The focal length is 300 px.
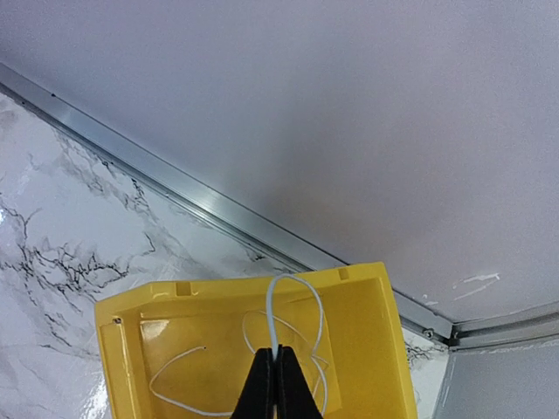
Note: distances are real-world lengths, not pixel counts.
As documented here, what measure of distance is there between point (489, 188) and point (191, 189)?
21.8cm

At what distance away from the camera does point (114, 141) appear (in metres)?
0.24

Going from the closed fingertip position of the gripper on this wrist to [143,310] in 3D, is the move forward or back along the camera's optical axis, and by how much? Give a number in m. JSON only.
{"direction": "forward", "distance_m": 0.052}

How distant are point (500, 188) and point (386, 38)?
10.7 cm

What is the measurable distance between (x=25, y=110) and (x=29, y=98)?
0.02m

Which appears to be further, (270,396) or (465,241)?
(465,241)

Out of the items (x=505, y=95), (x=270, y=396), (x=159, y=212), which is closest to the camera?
(x=270, y=396)

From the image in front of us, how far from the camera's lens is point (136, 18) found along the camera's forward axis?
0.460 feet

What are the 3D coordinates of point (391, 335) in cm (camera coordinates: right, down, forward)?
(7.2, 7.7, 16.1)

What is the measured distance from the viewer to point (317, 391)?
0.669 ft

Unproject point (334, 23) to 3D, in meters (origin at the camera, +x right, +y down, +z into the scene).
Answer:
(0.026, -0.079, 0.111)

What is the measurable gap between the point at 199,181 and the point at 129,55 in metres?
0.12

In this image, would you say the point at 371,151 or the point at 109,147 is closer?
the point at 371,151

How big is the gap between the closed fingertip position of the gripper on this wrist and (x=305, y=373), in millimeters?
139

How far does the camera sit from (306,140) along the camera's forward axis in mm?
174

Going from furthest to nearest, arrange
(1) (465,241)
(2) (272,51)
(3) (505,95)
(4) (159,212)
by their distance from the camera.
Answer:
(4) (159,212), (1) (465,241), (2) (272,51), (3) (505,95)

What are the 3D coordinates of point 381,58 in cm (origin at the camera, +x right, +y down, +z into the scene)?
(4.8, -6.5, 11.5)

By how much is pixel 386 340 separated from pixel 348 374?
57 millimetres

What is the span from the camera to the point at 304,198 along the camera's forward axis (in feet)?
0.72

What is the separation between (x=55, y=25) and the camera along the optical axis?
15.9cm

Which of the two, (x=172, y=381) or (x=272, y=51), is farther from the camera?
(x=172, y=381)

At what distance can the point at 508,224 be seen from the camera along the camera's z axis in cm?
15.4

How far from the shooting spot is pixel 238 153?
0.21m

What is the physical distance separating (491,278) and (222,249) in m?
0.23

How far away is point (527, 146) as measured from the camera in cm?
11.0

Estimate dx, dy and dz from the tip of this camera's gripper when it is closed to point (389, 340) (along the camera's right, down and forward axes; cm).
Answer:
(7.0, 2.9, 6.8)

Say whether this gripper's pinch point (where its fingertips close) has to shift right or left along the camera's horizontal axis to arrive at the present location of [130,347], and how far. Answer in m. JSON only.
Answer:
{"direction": "left", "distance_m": 0.083}
